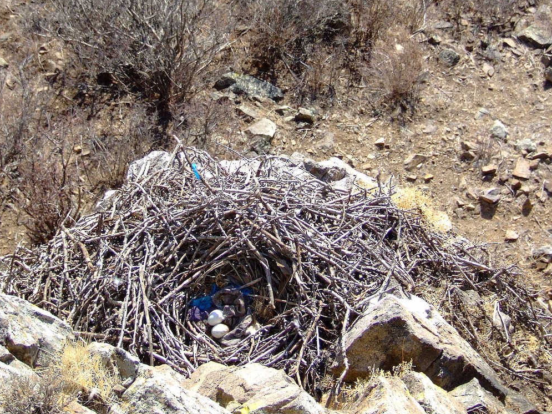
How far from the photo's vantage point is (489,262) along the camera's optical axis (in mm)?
3927

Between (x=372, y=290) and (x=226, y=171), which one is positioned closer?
(x=372, y=290)

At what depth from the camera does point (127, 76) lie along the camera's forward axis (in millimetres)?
5379

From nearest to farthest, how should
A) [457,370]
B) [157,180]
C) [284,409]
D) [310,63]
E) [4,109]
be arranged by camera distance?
[284,409]
[457,370]
[157,180]
[4,109]
[310,63]

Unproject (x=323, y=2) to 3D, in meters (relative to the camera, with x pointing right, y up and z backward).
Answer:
(0.51, 2.18, -6.04)

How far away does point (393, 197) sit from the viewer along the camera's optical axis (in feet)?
14.2

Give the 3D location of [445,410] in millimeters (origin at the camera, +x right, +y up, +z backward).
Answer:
(717, -861, -2445)

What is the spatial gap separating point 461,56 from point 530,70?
72 centimetres

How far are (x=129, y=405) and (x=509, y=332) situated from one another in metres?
2.51

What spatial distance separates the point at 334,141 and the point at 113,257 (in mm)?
2780

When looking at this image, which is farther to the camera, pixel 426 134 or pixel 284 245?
pixel 426 134

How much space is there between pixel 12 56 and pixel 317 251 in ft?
13.3

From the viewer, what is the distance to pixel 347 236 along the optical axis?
11.6 feet

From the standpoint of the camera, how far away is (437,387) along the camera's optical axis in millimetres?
2681

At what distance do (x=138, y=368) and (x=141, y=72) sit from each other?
3.58m

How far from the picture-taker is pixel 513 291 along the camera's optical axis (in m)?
3.76

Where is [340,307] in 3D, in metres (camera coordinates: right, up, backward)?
(0.36, -0.55, -3.15)

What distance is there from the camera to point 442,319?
3.14 meters

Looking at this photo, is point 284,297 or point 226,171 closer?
point 284,297

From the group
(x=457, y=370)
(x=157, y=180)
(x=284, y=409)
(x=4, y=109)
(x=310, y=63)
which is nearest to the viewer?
(x=284, y=409)

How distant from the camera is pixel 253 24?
601 cm

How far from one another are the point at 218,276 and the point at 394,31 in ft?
13.9

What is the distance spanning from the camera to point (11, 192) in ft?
15.2
